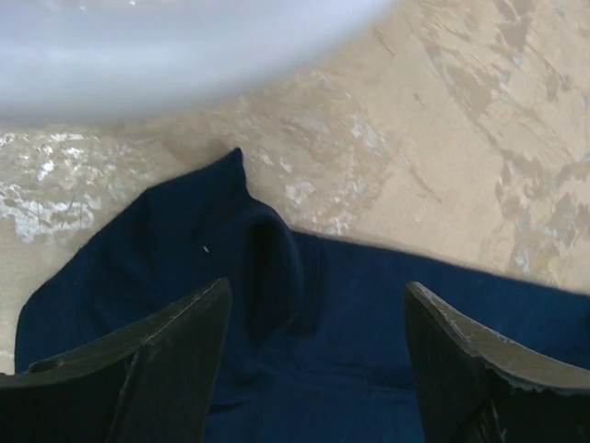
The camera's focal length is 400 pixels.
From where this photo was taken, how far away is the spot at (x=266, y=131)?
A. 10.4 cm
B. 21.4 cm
B. 21.4 cm
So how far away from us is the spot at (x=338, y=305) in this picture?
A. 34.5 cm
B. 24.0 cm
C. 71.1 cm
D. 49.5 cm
B. 24.0 cm
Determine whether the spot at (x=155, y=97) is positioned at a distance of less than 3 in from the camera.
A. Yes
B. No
B. No
